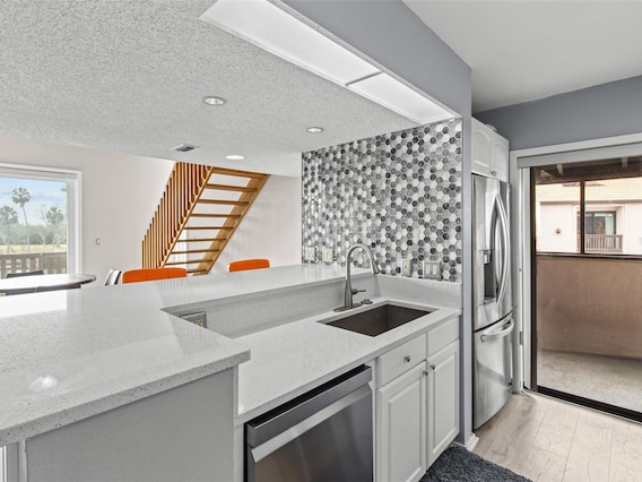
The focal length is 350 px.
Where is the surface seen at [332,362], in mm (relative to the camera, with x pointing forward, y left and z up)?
(1320, -44, -459)

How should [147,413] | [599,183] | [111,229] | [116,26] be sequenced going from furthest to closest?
1. [111,229]
2. [599,183]
3. [116,26]
4. [147,413]

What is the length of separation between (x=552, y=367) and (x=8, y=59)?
4.05 meters

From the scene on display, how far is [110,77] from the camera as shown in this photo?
1.47 metres

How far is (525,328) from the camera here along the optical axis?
3102mm

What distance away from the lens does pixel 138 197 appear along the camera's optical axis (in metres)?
6.03

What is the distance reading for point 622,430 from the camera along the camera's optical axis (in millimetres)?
2447

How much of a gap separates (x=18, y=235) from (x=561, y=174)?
254 inches

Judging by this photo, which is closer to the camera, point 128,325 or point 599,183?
point 128,325

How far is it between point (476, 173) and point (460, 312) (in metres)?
0.95

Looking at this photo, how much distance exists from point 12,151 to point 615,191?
6.74 meters

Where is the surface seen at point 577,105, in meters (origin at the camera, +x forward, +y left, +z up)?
(2.74, -1.99, 1.05)

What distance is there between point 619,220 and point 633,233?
13cm

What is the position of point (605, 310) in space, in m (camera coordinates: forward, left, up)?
(2.86, -2.31, -0.56)

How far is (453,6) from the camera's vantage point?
1733mm

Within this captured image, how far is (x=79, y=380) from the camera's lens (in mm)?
739

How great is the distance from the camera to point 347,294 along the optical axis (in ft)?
7.14

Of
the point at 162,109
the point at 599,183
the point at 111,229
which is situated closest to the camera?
the point at 162,109

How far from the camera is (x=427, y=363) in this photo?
6.04 ft

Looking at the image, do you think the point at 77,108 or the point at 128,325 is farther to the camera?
the point at 77,108

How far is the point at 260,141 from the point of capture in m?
2.60

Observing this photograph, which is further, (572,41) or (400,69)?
(572,41)

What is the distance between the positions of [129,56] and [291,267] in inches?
69.0
